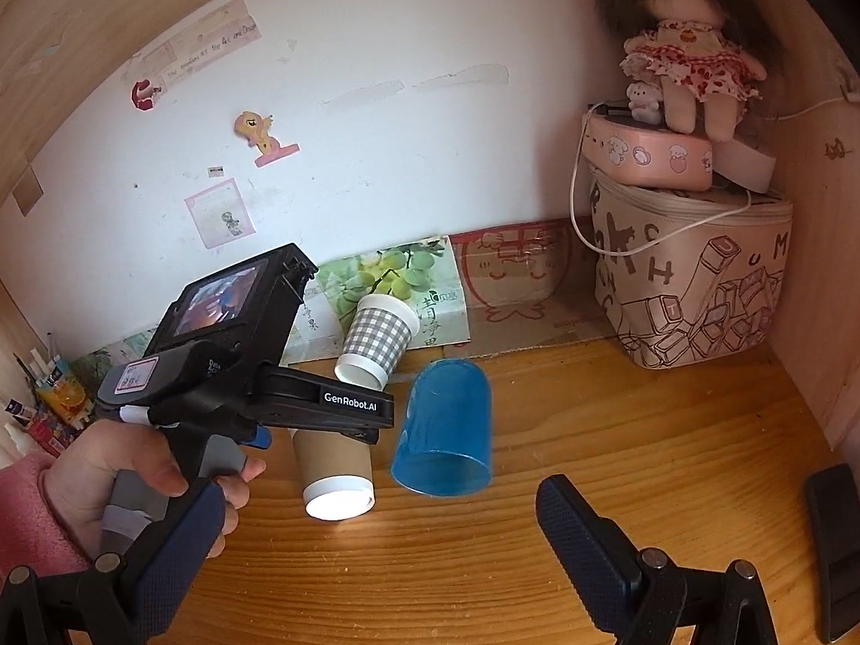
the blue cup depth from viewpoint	25 cm
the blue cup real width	7 cm
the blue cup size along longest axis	11 cm
